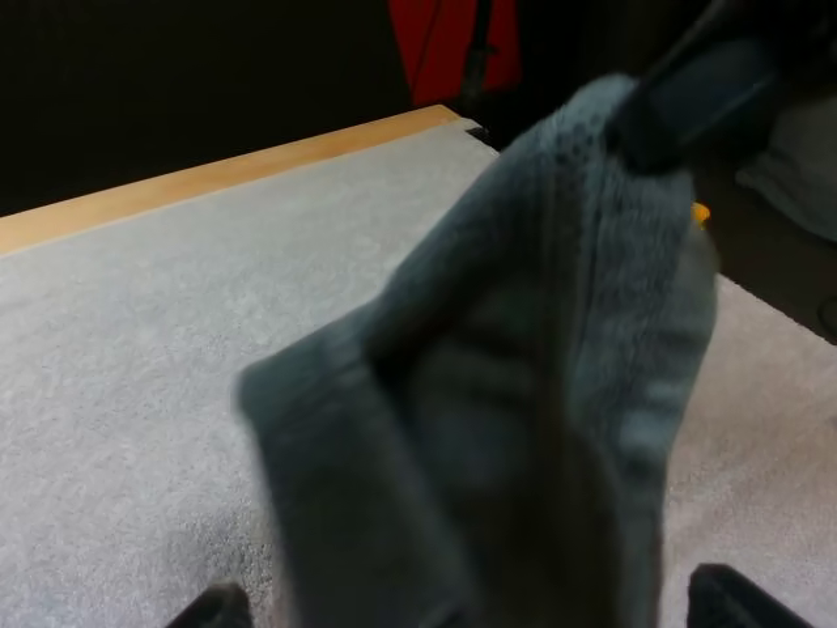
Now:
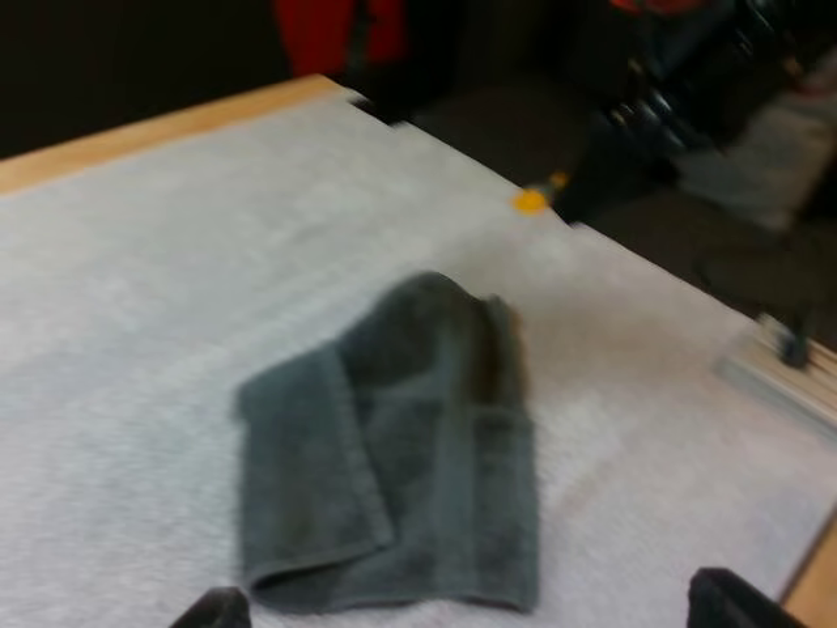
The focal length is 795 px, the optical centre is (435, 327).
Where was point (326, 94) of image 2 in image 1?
[444, 124]
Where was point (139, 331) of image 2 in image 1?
[265, 347]
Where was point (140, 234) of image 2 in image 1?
[268, 254]
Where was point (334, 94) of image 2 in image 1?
[451, 124]
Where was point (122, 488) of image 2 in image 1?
[245, 497]
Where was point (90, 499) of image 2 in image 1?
[216, 504]
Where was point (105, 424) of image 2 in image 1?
[231, 434]
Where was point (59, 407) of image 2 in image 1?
[191, 415]
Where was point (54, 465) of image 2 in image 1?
[184, 469]
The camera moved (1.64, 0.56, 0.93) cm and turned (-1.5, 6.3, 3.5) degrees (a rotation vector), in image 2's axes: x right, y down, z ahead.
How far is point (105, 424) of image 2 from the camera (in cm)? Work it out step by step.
Same point in image 1: (231, 434)
Lens distortion: small
Corrected for the turn = (231, 434) rotated by (1.5, -6.3, -3.5) degrees = (142, 432)
Parallax in x = 142 - 105 = 37 px
Pixels from centre = 142 - 435 = -293 px
Depth = (focal length · move right - pixels from centre · move ahead) / parallax = (795 · 1.64 - (-293) · 0.93) / 37 = (1303.8 - (-272.49)) / 37 = 1576.29 / 37 = 42.6 cm
